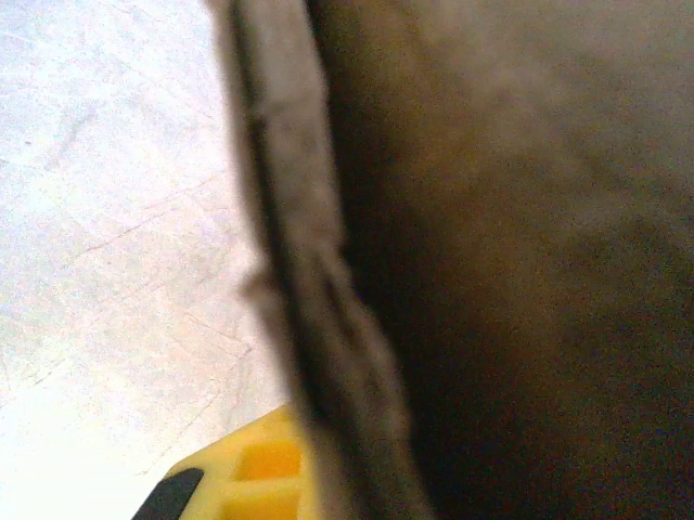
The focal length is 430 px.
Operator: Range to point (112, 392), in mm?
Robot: 229 mm, roughly.
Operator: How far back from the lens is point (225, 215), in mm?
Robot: Looks like 291 mm.
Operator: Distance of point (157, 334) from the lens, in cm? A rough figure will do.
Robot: Somewhere near 25 cm.
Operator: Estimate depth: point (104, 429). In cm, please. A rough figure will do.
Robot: Somewhere near 22 cm.
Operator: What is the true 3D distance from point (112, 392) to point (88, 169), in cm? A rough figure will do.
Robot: Estimated: 12 cm.
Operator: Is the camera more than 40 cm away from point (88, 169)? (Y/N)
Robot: N
